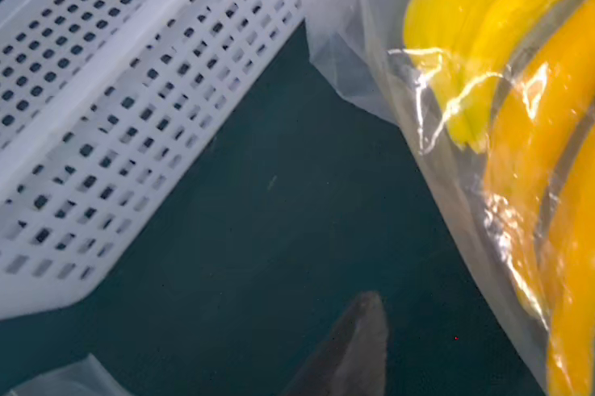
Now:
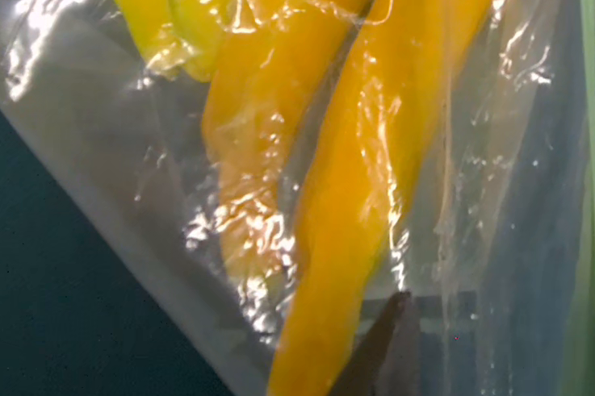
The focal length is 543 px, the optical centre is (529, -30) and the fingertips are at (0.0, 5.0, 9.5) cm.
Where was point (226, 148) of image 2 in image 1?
[506, 199]
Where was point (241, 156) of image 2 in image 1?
[517, 201]
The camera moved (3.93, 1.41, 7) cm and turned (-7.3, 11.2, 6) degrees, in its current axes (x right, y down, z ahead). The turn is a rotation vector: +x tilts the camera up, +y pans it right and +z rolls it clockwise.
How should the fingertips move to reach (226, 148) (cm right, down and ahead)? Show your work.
In image 1: (506, 199)
Lens distortion: small
Corrected for the turn = (506, 199) rotated by (7.3, -11.2, -6) degrees = (421, 132)
Shift in x = 421 - 226 = 195 px
Pixels from centre = 421 - 529 = -108 px
Depth = (focal length · move right - pixels from centre · move ahead) / shift = (543 · 3.93 - (-108) · 7) / 195 = (2133.99 - (-756)) / 195 = 2889.99 / 195 = 14.8 cm
Right of the camera ≈ -8.3 cm
Down from the camera ≈ 4.5 cm
From the fingertips = (right, down, depth) - fingertips = (-8.3, 4.5, 14.8) - (0.0, 5.0, 9.5) = (-8.3, -0.5, 5.3) cm
Between the fingers? no
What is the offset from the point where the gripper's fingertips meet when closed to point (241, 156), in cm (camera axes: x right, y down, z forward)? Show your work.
In image 1: (517, 201)
Lens distortion: small
Corrected for the turn = (517, 201) rotated by (7.3, -11.2, -6) degrees = (432, 132)
Shift in x = 432 - 241 = 191 px
Pixels from centre = 432 - 529 = -97 px
Depth = (focal length · move right - pixels from centre · move ahead) / shift = (543 · 3.93 - (-97) · 7) / 191 = (2133.99 - (-679)) / 191 = 2812.99 / 191 = 14.7 cm
Right of the camera ≈ -7.8 cm
Down from the camera ≈ 4.7 cm
From the fingertips = (right, down, depth) - fingertips = (-7.8, 4.7, 14.7) - (0.0, 5.0, 9.5) = (-7.8, -0.3, 5.2) cm
Between the fingers? no
